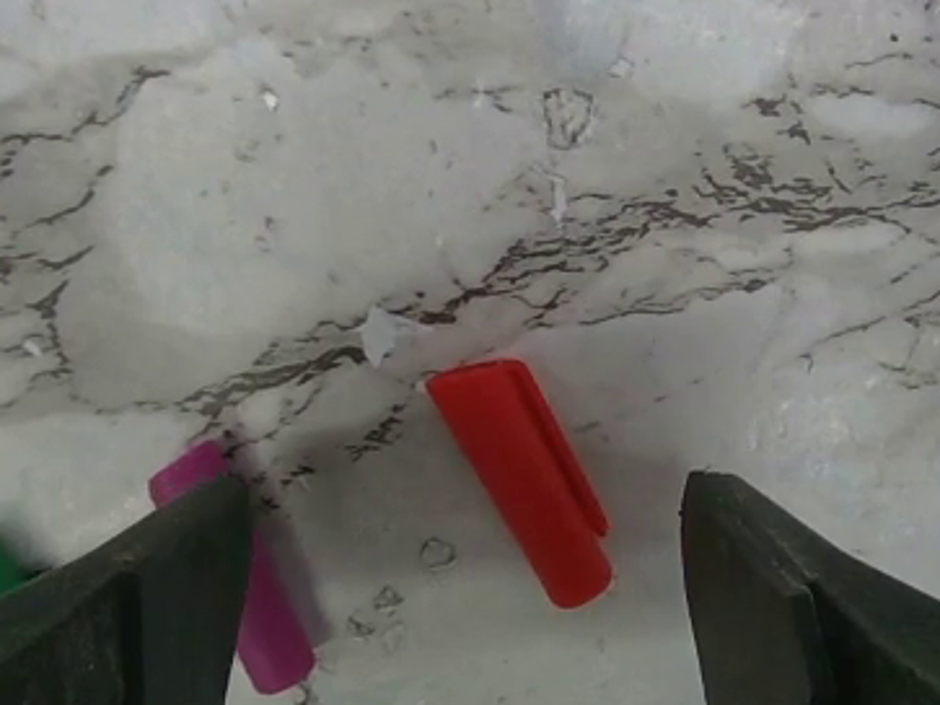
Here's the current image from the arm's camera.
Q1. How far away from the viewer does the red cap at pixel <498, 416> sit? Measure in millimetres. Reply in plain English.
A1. In this image, the depth of the red cap at pixel <498, 416> is roughly 153 mm.

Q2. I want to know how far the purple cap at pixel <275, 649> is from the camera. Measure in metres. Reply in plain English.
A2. Seen from the camera, the purple cap at pixel <275, 649> lies at a depth of 0.16 m.

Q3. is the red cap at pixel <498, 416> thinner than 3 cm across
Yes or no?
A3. Yes.

